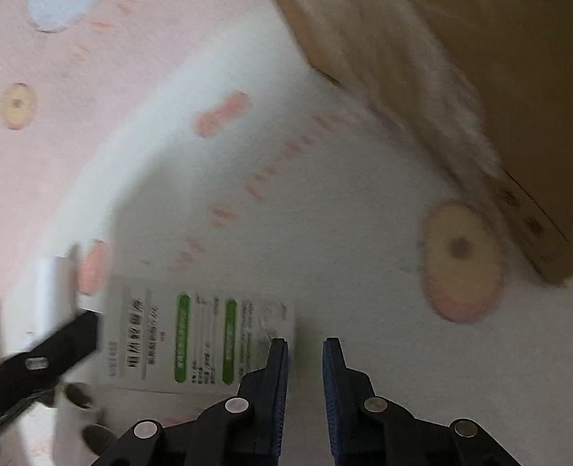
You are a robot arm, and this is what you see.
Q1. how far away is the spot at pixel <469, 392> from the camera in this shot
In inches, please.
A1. 4.9 in.

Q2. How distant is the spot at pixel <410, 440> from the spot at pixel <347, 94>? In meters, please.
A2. 0.235 m.

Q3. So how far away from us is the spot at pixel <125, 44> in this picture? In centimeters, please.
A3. 27.7 cm.

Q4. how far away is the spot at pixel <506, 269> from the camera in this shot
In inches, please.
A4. 5.4 in.

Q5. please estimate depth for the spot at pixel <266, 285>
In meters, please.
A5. 0.191 m.

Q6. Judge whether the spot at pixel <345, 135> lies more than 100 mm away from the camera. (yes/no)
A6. Yes.

